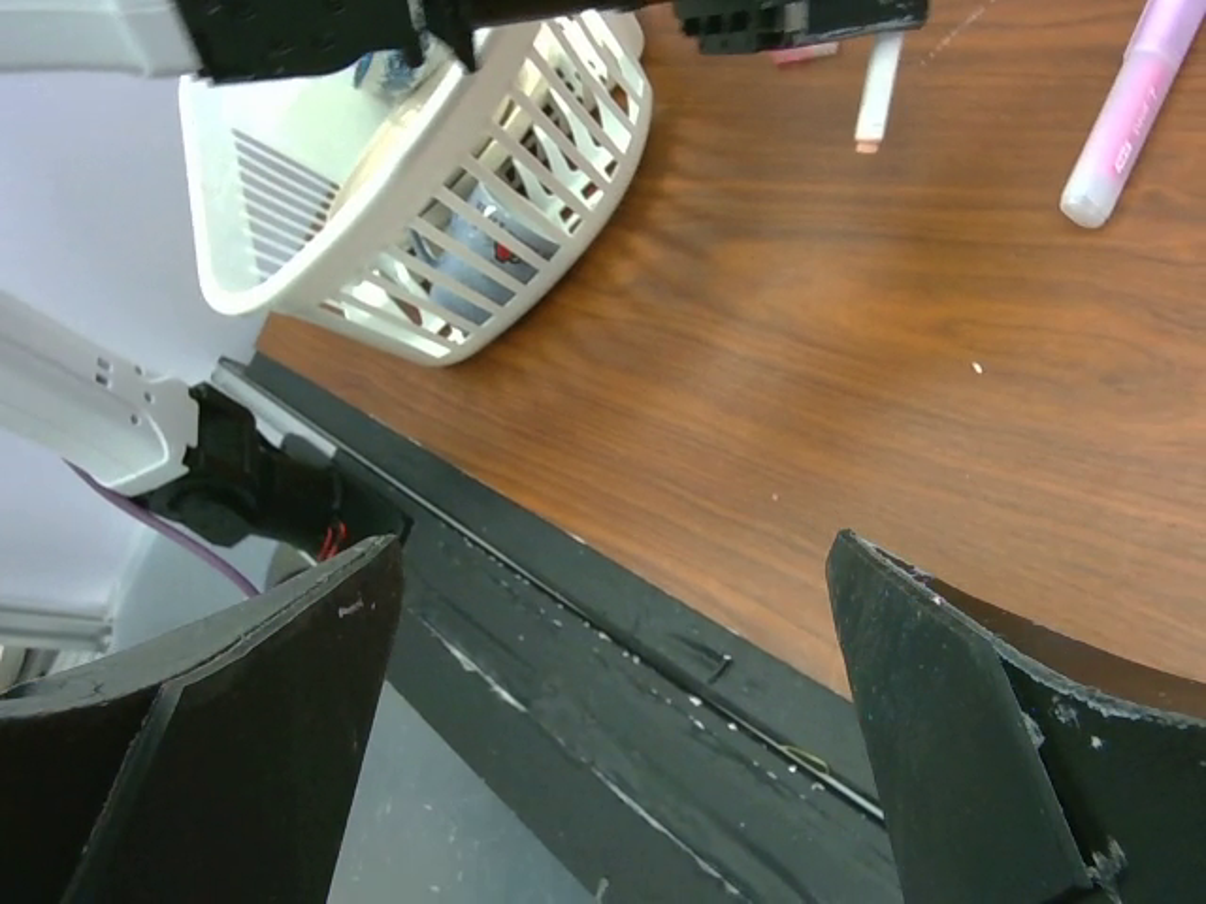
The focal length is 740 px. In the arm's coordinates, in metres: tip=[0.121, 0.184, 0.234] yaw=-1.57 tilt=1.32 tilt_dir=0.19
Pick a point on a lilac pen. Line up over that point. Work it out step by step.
Lilac pen: pixel (1165, 29)
Where the gripper would land: (910, 662)
Error right in the image ≈ 0.146 m
Error up in the image ≈ 0.248 m
Image right, in the arm's axes = (cos(yaw), sin(yaw)) = (cos(-1.57), sin(-1.57)) = (0.001, -1.000)
Image up, in the arm's axes = (-sin(yaw), cos(yaw)) = (1.000, 0.001)
Move = error right × image right + error up × image up = 0.146 × (0.001, -1.000) + 0.248 × (1.000, 0.001) = (0.248, -0.146) m
Goal = tip + move = (0.121, 0.184) + (0.248, -0.146) = (0.369, 0.038) m
Length of the move = √(0.248² + (-0.146)²) = 0.288 m
Lined up before moving (within 0.02 m)? 0.288 ≥ 0.02, so no
